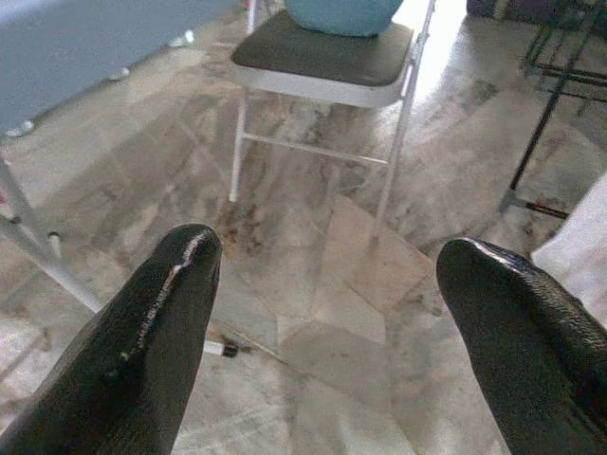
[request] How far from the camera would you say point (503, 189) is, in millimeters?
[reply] 1057 millimeters
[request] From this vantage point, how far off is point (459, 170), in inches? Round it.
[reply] 44 inches
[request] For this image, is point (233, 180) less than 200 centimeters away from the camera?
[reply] yep
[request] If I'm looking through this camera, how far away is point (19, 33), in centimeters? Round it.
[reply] 18 centimeters
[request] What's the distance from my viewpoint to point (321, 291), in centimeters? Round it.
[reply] 89 centimeters
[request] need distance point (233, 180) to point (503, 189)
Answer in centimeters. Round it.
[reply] 73 centimeters
